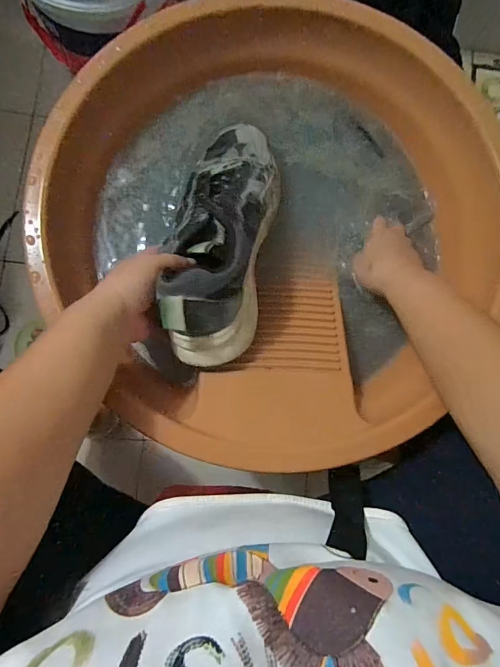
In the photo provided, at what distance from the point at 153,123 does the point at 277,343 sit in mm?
301

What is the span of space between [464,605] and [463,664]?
0.033m

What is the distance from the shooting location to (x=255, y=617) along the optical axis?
0.180m

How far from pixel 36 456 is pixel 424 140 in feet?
1.686

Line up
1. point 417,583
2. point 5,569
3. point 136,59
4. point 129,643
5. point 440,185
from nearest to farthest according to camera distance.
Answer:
point 129,643, point 417,583, point 5,569, point 136,59, point 440,185

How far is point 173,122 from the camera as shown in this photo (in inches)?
18.19

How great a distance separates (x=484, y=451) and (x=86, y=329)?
0.317 meters

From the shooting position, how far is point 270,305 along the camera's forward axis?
17.19 inches

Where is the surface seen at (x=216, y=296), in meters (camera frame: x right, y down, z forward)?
(-0.029, -0.032, 0.339)

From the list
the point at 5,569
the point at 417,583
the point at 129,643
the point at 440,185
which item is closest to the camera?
the point at 129,643

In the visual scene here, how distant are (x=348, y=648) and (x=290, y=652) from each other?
2.6cm

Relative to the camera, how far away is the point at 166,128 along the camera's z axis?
0.461 meters

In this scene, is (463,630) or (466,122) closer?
(463,630)

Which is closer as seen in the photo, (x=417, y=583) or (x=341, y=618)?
(x=341, y=618)

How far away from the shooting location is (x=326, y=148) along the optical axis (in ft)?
1.544

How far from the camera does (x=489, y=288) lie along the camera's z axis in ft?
1.299

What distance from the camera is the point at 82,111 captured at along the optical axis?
0.399m

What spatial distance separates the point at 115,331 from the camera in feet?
1.067

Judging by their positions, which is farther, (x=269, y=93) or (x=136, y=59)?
(x=269, y=93)

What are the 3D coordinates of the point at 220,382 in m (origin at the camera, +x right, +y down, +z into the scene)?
(-0.030, 0.050, 0.393)

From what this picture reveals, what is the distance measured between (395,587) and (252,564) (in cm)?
8.0

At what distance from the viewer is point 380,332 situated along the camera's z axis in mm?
447

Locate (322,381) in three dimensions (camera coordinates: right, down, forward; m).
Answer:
(0.075, 0.050, 0.401)
